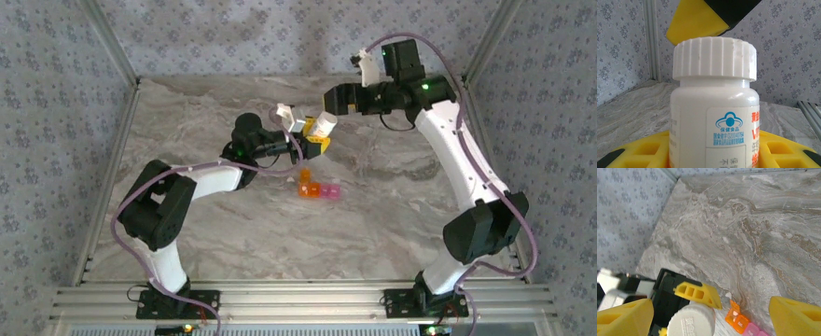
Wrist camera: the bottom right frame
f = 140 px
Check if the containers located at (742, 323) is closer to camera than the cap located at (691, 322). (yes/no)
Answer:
no
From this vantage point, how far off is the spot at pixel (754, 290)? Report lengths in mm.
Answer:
369 mm.
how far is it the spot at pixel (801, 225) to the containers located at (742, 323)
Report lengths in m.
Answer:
Just about 0.294 m.
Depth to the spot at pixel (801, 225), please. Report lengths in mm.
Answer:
Roughly 352 mm.
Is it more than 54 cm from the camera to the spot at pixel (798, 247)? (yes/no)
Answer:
no
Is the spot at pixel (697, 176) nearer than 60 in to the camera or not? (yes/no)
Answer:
yes
